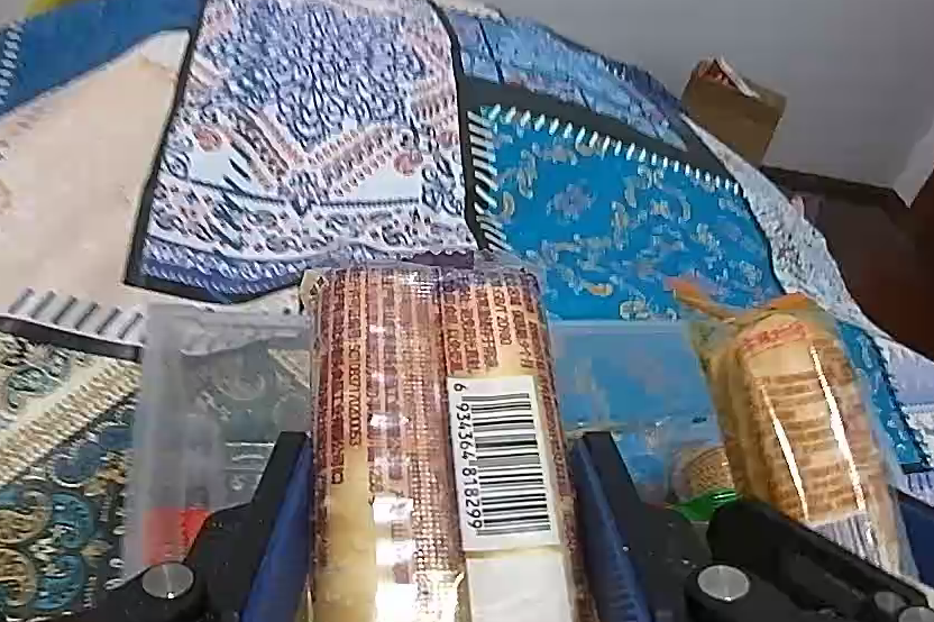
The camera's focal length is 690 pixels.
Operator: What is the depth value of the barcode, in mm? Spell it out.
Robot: one hundred twelve millimetres
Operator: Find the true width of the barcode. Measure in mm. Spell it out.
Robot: fifteen millimetres
